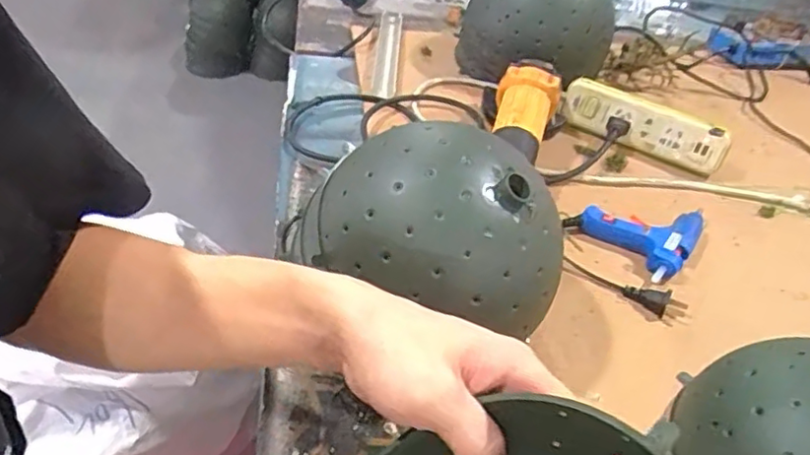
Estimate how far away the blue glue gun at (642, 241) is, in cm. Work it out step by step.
Opposite edges: (561, 225), (702, 232)
Actual size ≈ 14.7 cm
Size in pixels = √((702 - 561)² + (232 - 225)²) = 141 px
Focal length ≈ 630 px
Distance = focal length · actual size / size in pixels = 630 · 14.7 / 141 = 65.7 cm
